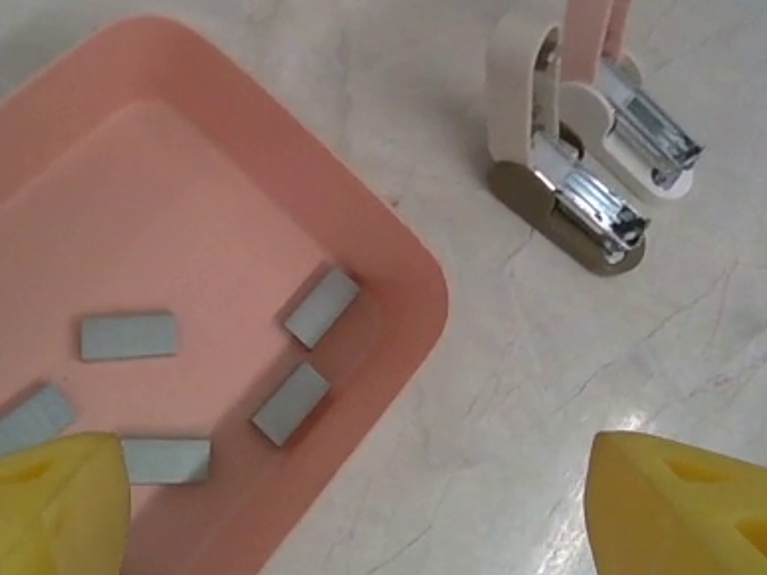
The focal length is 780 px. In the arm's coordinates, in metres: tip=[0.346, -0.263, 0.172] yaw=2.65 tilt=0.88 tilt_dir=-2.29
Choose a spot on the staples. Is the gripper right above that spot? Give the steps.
Staples: pixel (322, 304)
Going straight down, the gripper lands at: (217, 490)
Error right in the picture ≈ 0.029 m
Error up in the picture ≈ 0.056 m
Picture right, in the arm's axes = (cos(yaw), sin(yaw)) = (cos(2.65), sin(2.65)) = (-0.882, 0.472)
Picture up, in the arm's axes = (-sin(yaw), cos(yaw)) = (-0.472, -0.882)
Move = error right × picture right + error up × picture up = 0.029 × (-0.882, 0.472) + 0.056 × (-0.472, -0.882) = (-0.052, -0.036) m
Goal = tip + move = (0.346, -0.263) + (-0.052, -0.036) = (0.294, -0.299) m
Distance to move = √((-0.052)² + (-0.036)²) = 0.063 m
Lined up (within 0.02 m)? 0.063 ≥ 0.02, so no
